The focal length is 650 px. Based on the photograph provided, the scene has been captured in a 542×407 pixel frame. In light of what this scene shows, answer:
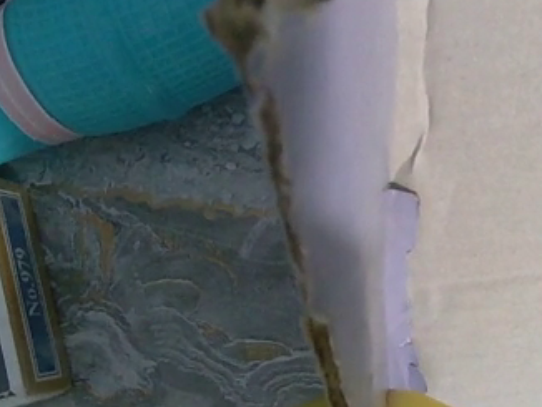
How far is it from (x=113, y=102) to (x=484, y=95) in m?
0.084

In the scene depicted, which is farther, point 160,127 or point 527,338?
point 160,127

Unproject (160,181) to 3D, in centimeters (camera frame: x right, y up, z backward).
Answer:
(-3.0, 0.6, -18.5)

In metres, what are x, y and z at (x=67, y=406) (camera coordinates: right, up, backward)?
(-0.053, -0.054, -0.183)

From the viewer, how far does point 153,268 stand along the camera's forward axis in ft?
0.597

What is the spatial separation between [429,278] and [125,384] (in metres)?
0.090

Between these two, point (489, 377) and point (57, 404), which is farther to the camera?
point (57, 404)

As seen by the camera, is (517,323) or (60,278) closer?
(517,323)

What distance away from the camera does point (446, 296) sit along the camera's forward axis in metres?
0.135

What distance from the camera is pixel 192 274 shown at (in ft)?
0.587

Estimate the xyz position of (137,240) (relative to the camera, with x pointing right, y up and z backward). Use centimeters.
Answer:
(-3.6, -1.0, -18.4)

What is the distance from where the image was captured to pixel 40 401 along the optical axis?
0.607 feet

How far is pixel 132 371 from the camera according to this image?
0.589ft

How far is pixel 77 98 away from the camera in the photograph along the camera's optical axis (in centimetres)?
15.6

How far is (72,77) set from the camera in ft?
0.503

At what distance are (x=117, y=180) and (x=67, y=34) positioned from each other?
0.049 m

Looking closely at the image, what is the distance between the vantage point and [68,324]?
186 millimetres

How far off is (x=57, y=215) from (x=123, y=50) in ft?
0.203

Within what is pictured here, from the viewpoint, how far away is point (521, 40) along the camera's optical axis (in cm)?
12.2

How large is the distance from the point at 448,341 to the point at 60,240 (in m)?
0.111
